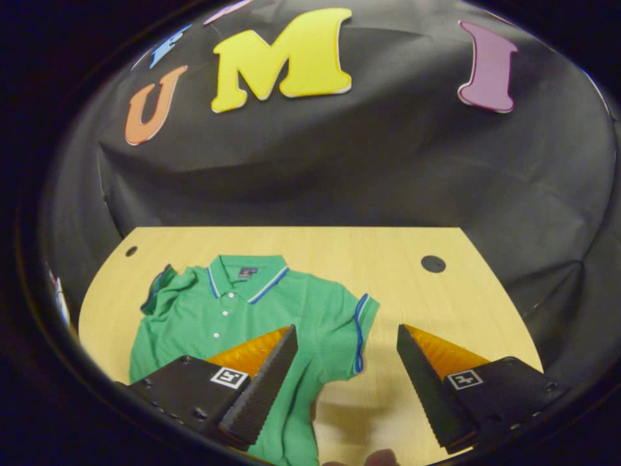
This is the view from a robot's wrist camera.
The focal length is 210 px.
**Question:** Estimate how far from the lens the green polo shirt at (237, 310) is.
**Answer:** It's about 300 mm away.

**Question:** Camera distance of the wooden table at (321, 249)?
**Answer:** 433 mm from the camera.

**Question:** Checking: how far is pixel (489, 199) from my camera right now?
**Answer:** The depth is 368 mm.

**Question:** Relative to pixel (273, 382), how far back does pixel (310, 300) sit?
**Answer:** 234 mm, approximately.

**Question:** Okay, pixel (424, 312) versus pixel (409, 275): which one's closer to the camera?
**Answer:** Looks like pixel (424, 312).

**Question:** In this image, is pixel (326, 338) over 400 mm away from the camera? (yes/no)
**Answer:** No.

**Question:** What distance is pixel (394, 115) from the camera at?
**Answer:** Close to 326 mm.

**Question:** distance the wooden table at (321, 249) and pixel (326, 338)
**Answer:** Close to 216 mm.

